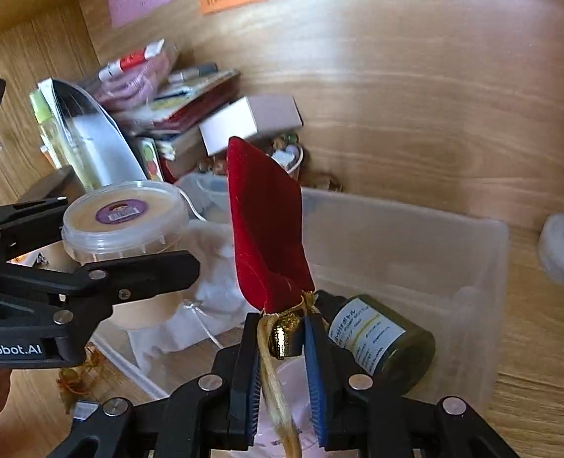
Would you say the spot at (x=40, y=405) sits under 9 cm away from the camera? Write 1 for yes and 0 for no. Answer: 0
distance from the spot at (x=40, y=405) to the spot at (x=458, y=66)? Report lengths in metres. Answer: Around 0.465 m.
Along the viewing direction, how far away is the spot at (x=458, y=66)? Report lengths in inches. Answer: Close to 7.5 in.
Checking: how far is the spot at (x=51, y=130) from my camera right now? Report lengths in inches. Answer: Estimated at 11.8 in.
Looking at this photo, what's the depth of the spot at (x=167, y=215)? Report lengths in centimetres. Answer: That's 13.5 cm.
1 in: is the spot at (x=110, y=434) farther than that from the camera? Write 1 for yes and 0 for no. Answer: 1
